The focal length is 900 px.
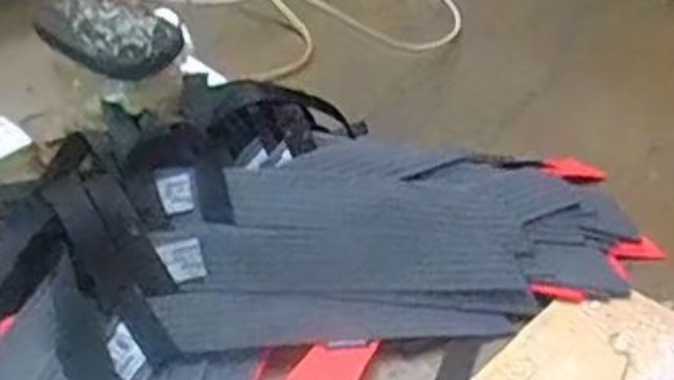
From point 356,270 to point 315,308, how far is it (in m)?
0.031

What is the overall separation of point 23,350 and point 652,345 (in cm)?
33.9

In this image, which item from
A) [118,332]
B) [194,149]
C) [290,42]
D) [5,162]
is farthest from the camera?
[290,42]

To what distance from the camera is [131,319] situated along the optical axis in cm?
48.0

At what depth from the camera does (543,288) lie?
1.666ft

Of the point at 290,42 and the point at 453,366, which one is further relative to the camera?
the point at 290,42

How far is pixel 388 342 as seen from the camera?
492 mm

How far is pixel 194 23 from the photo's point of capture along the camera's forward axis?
31.74 inches

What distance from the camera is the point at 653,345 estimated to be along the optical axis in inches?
18.81

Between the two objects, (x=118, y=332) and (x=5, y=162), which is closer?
(x=118, y=332)

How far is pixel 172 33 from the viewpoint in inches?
21.75

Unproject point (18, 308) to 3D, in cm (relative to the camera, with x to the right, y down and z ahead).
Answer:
(-17.9, 6.7, 50.8)

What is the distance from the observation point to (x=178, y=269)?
49.2cm

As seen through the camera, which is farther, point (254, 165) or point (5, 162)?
point (5, 162)

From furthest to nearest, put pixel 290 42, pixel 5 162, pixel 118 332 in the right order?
pixel 290 42, pixel 5 162, pixel 118 332

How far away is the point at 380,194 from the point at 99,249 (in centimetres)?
15.9

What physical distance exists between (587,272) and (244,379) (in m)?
0.204

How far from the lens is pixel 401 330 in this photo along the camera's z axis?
0.497 meters

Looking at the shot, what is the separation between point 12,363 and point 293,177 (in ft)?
0.602

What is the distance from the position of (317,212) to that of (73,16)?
19.8 centimetres

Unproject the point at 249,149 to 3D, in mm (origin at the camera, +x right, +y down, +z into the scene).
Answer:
(-51, -24, 531)

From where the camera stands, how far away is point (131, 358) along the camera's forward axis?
1.550 feet

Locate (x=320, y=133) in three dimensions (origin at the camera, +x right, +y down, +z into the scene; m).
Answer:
(-0.010, -0.034, 0.546)
